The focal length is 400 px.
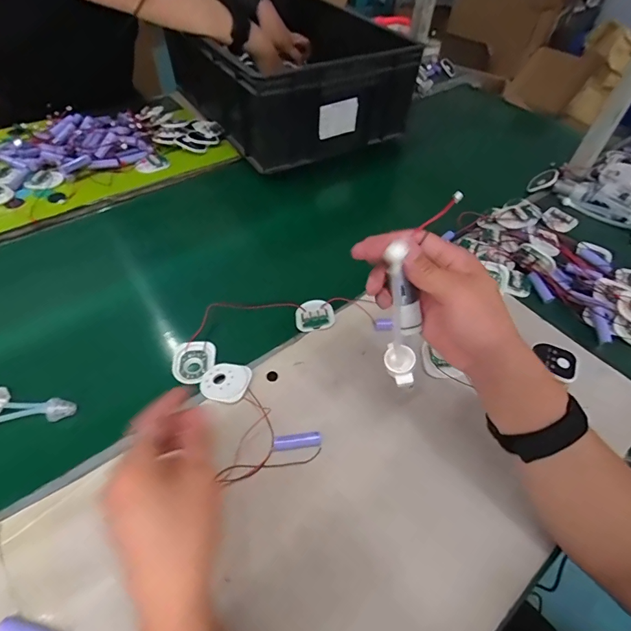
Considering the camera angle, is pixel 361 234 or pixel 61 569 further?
pixel 361 234

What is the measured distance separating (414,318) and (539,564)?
24.9 centimetres

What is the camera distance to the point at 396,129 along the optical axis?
0.840 meters

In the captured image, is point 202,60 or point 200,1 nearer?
point 200,1

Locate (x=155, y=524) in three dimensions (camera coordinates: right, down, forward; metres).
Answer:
(-0.099, 0.129, 0.247)

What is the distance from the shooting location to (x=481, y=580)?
0.354 meters

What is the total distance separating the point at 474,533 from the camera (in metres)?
0.374

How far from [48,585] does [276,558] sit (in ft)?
0.634

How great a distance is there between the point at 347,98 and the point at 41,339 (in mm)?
648

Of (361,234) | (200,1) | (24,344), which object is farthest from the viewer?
(361,234)

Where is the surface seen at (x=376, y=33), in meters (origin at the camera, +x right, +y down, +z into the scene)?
(0.124, -0.572, 0.813)

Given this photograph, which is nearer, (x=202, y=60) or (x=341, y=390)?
(x=341, y=390)

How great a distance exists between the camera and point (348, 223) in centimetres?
100.0

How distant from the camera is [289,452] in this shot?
0.418m

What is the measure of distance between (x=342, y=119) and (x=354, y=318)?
432 millimetres

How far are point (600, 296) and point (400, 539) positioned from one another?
0.437 m

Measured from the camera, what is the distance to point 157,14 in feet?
2.211

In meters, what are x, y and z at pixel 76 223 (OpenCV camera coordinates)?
(-0.373, -0.143, 0.624)

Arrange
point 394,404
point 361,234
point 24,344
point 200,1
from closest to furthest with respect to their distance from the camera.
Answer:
point 394,404
point 24,344
point 200,1
point 361,234

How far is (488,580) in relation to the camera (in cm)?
35.3

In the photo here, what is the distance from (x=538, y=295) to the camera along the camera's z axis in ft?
1.895

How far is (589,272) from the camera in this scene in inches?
23.38

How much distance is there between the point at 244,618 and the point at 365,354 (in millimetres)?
289
